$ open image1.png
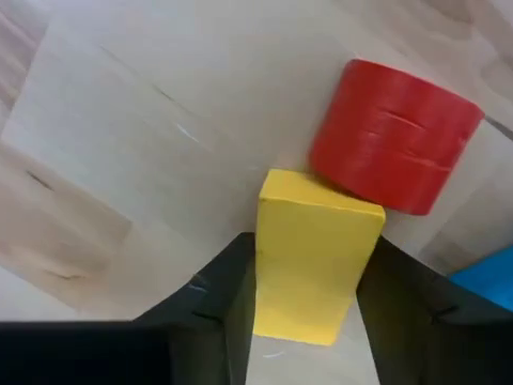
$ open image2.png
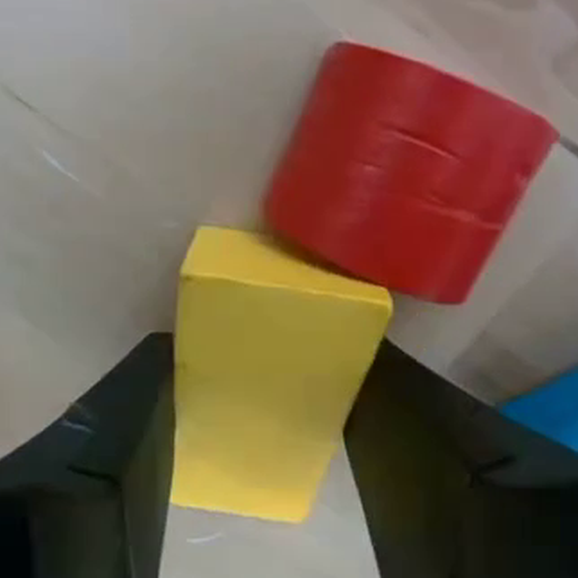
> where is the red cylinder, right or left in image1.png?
right
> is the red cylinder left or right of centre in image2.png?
right
